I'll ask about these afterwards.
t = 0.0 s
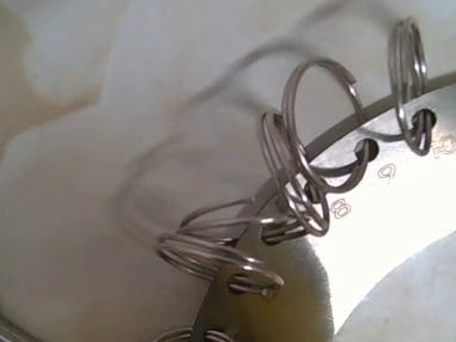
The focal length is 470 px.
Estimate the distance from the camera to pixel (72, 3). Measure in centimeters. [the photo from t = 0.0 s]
Estimated at 8.1 cm.

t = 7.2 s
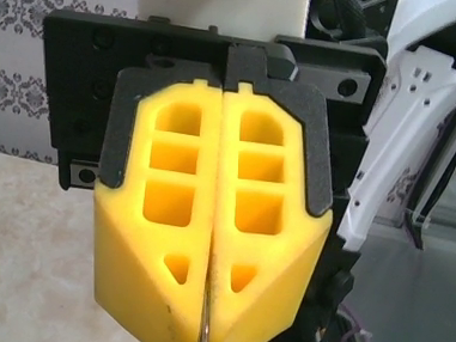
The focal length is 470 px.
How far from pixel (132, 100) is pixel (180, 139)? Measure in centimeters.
Roughly 1.6 cm in a straight line.

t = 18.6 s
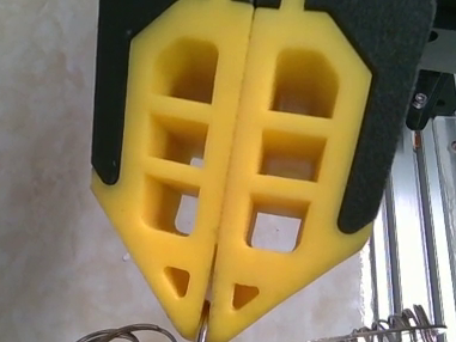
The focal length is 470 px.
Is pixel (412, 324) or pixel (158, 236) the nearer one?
Pixel (158, 236).

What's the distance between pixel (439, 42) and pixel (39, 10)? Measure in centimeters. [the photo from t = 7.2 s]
About 54.5 cm, straight-line.

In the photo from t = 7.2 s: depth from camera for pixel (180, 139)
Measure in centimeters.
10.7 cm, roughly.

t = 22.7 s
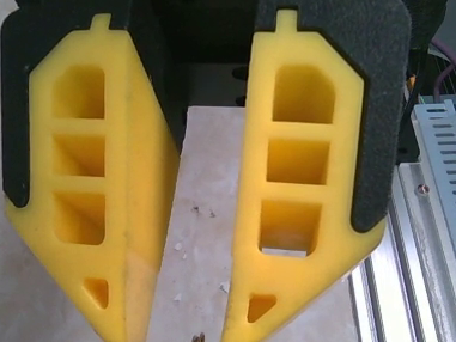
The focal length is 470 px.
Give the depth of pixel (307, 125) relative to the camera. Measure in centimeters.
That's 8.4 cm.

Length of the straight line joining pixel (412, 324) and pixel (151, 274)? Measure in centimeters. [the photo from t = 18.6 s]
They're about 31.8 cm apart.

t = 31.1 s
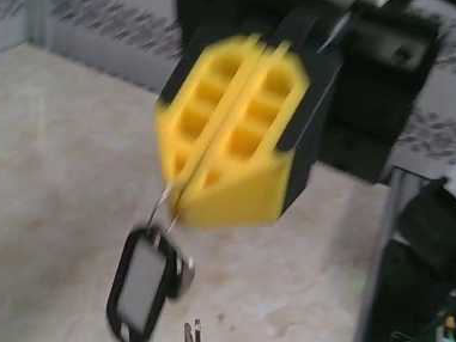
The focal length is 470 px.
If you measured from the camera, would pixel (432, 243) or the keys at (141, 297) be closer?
The keys at (141, 297) are nearer the lens.

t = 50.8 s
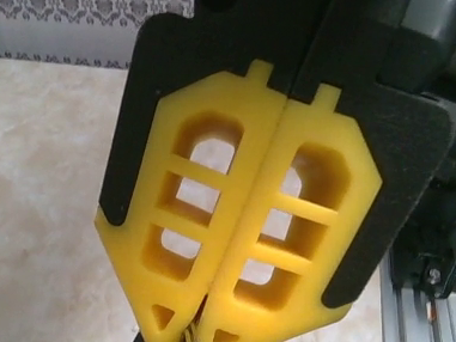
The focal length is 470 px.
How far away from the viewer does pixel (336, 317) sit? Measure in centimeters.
8.9 cm, roughly.

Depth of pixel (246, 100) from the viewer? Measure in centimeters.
About 7.9 cm.

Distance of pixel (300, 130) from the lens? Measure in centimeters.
I'd estimate 7.9 cm.

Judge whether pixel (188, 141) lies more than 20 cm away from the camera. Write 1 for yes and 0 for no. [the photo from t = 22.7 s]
1

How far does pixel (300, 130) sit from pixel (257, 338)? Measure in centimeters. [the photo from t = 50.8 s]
That's roughly 4.2 cm.

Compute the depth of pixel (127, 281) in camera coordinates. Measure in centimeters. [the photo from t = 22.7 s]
About 8.8 cm.

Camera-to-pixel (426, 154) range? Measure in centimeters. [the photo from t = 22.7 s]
46.1 cm, roughly.

